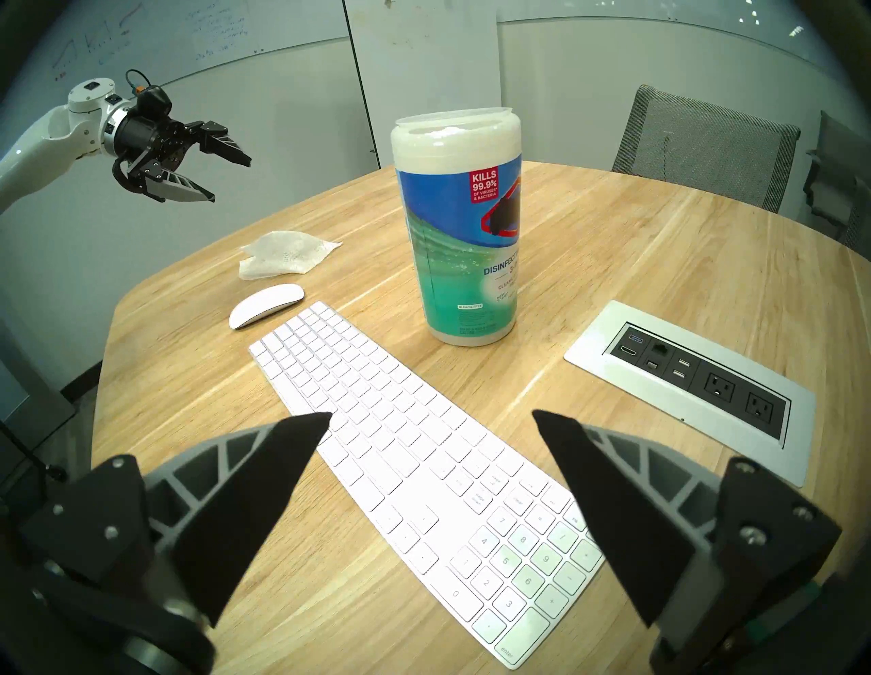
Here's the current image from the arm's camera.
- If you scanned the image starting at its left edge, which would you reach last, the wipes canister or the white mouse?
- the wipes canister
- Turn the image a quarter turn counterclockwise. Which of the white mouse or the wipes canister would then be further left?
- the wipes canister
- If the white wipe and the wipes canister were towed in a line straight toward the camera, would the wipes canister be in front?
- yes
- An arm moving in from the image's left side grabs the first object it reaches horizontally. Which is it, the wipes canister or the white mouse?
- the white mouse
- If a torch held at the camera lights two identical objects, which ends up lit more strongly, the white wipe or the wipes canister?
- the wipes canister
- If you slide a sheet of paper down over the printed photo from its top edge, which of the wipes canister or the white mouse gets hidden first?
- the wipes canister
